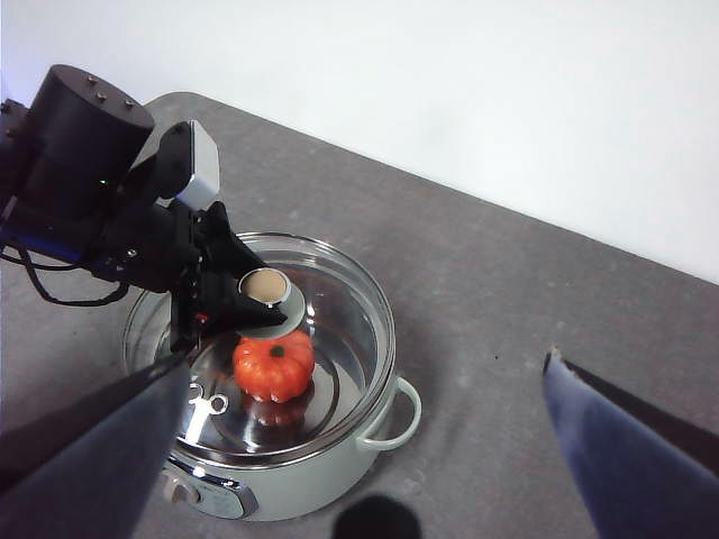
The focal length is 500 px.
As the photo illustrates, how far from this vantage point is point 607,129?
689 millimetres

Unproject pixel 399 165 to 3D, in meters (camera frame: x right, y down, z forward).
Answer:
(0.055, -0.181, 0.896)

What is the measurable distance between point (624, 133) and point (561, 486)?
45.9 cm

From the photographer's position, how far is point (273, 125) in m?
0.964

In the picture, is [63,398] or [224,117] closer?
[63,398]

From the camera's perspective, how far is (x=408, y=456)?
1.764ft

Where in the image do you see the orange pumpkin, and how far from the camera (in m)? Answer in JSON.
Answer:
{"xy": [272, 366], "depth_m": 0.483}

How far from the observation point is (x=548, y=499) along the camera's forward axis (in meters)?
0.516

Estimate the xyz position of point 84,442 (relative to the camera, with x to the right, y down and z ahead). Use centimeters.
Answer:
(-4.7, 2.9, 8.5)

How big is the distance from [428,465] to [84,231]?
1.296 ft

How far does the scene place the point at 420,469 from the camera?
1.735ft

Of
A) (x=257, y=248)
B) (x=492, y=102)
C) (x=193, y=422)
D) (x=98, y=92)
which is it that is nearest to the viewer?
(x=98, y=92)

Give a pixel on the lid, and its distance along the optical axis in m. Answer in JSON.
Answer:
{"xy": [349, 326], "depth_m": 0.544}

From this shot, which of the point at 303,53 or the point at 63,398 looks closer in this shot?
the point at 63,398

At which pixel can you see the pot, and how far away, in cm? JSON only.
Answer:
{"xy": [305, 477], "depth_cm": 41.0}

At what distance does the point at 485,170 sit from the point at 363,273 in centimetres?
39.0

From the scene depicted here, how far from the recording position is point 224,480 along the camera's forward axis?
1.298 feet

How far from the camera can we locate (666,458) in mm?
86

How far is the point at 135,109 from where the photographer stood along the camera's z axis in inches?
12.12

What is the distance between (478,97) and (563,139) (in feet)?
0.452
